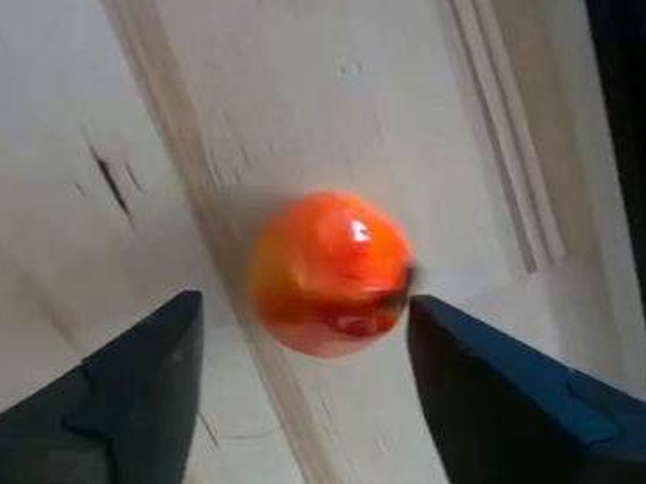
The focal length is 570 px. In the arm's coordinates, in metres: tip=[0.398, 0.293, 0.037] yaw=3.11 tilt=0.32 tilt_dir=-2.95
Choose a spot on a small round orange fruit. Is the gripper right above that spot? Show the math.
Small round orange fruit: pixel (327, 271)
Going straight down, the gripper lands at: (303, 323)
Offset right in the image ≈ 0.003 m
Offset up in the image ≈ 0.011 m
Image right, in the arm's axes = (cos(yaw), sin(yaw)) = (cos(3.11), sin(3.11)) = (-1.000, 0.032)
Image up, in the arm's axes = (-sin(yaw), cos(yaw)) = (-0.032, -1.000)
Move = offset right × image right + offset up × image up = 0.003 × (-1.000, 0.032) + 0.011 × (-0.032, -1.000) = (-0.003, -0.011) m
Goal = tip + move = (0.398, 0.293) + (-0.003, -0.011) = (0.395, 0.282) m
Distance to move = √((-0.003)² + (-0.011)²) = 0.011 m
Lined up (within 0.02 m)? 0.011 < 0.02, so yes
